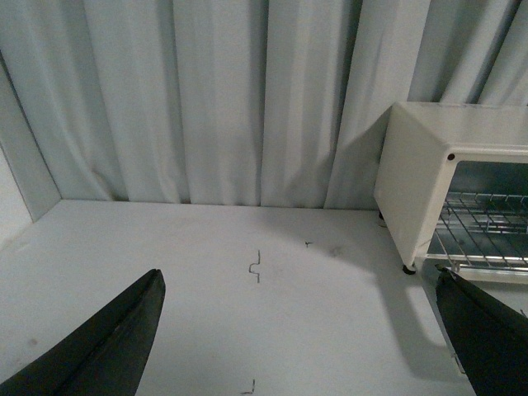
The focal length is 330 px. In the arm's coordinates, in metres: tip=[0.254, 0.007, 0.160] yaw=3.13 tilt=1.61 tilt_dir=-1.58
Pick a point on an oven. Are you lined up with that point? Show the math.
Oven: pixel (412, 173)
Spot straight below the gripper: below the picture
Offset right in the picture: about 0.188 m
Offset up in the picture: about 0.314 m
Picture right, in the arm's axes = (cos(yaw), sin(yaw)) = (cos(3.13), sin(3.13)) = (-1.000, 0.012)
Picture up, in the arm's axes = (-sin(yaw), cos(yaw)) = (-0.012, -1.000)
Move = offset right * picture right + offset up * picture up = 0.188 * (-1.000, 0.012) + 0.314 * (-0.012, -1.000) = (-0.192, -0.312) m
Goal = tip + move = (0.254, 0.007) + (-0.192, -0.312) = (0.062, -0.305) m
Length of the move = sqrt((-0.192)^2 + (-0.312)^2) = 0.366 m
Lined up (within 0.02 m)? 0.366 >= 0.02, so no
